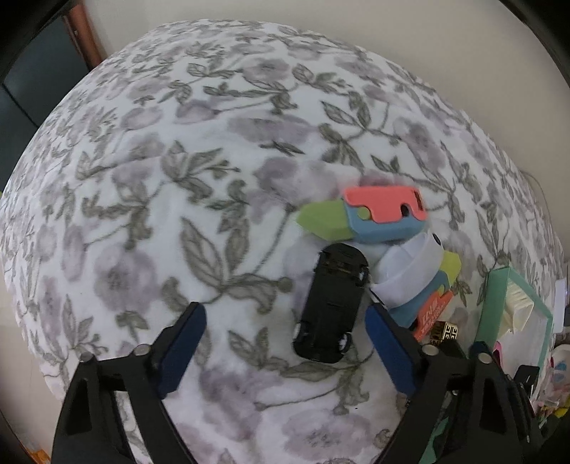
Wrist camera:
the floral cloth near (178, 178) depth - 166 millimeters.
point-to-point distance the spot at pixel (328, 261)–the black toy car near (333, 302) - 26 millimeters.
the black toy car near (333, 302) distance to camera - 126 millimeters.
